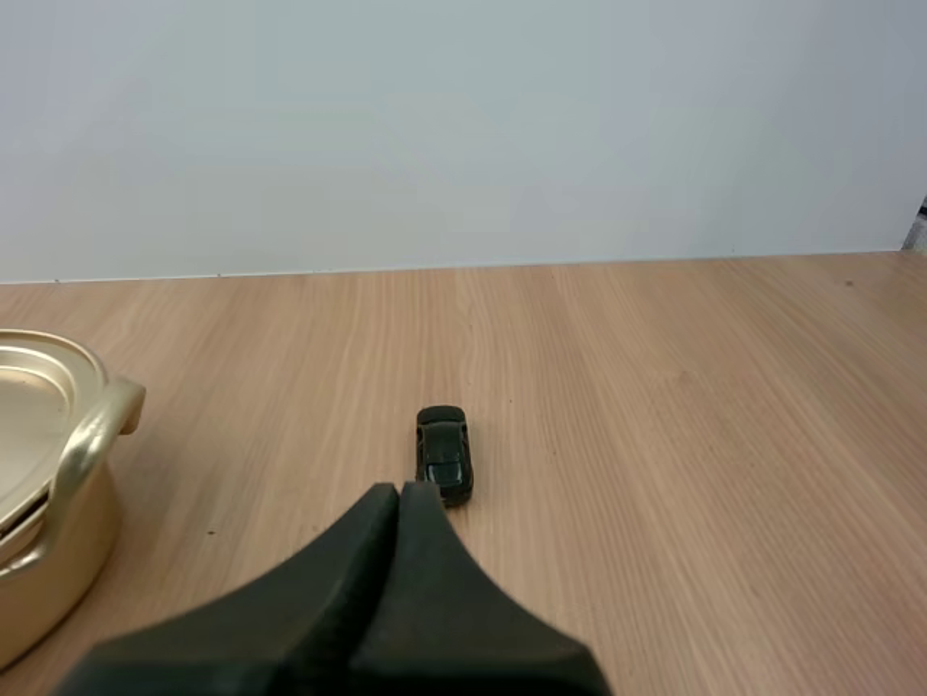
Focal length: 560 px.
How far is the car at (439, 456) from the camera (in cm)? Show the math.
True size: about 2.6 cm
Edges: (417, 456), (470, 456)
Size in pixels = 470 - 417 = 53 px
Distance = focal length * true size / size in pixels = 560 * 2.6 / 53 = 27.5 cm
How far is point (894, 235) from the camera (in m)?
0.49
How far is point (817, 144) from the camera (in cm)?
44.6
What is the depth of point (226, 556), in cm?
25.4
